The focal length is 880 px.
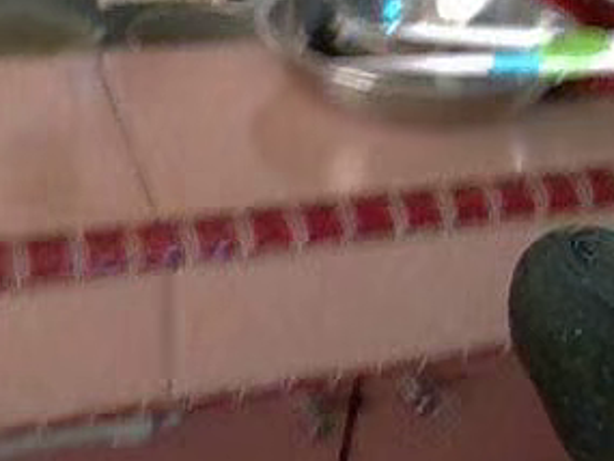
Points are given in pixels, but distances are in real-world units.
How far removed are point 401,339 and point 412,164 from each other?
65 mm

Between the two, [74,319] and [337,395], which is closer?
[74,319]

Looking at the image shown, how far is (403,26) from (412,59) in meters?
0.04

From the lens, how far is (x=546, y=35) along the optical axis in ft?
1.17

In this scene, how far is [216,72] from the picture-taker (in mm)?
378

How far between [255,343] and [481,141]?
0.397ft

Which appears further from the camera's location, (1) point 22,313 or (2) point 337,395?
(2) point 337,395

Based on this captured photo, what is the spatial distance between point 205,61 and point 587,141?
0.536 ft

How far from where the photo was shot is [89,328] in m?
0.27

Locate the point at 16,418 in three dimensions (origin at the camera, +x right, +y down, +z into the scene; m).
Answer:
(-0.099, 0.064, 0.285)

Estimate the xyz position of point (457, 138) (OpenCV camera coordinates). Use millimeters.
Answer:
(57, -36, 348)

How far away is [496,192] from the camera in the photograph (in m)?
0.33

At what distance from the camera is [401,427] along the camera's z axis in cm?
46.1

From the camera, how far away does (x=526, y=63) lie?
1.122 ft

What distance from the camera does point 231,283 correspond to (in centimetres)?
28.6

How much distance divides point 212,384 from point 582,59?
18.2cm

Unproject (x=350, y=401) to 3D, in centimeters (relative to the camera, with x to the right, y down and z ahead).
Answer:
(1.9, 8.6, 44.2)

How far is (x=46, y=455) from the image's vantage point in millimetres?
388

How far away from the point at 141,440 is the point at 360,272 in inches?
6.36

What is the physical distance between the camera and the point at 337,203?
12.01 inches
